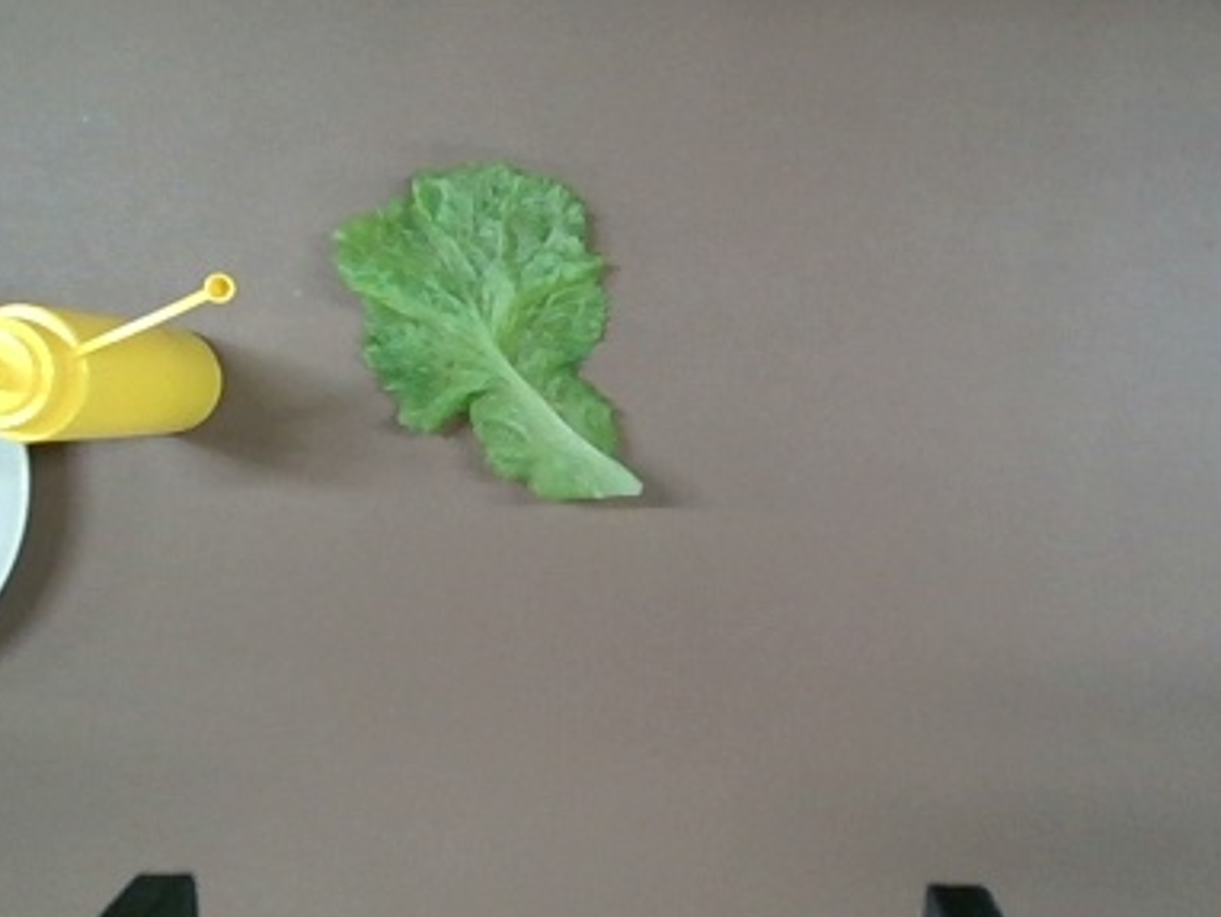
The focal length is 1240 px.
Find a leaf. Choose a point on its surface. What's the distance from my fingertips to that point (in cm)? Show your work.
Where the fingertips would meet: at (572, 911), depth ~ 16.4 cm
Leaf: at (471, 273), depth ~ 54.5 cm
Ahead = object depth - fingertip depth = 54.5 - 16.4 = 38.1 cm
Right of the fingertips ~ -6.9 cm
Down from the fingertips ~ -14.3 cm
Straight-line distance = sqrt(ahead**2 + right**2 + down**2) = sqrt(38.1**2 + (-6.9)**2 + (-14.3)**2) = 41.3 cm
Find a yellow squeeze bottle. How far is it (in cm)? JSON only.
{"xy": [46, 375], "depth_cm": 41.4}
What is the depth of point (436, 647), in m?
0.568
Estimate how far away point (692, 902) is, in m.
0.574
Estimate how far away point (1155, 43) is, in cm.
55.4
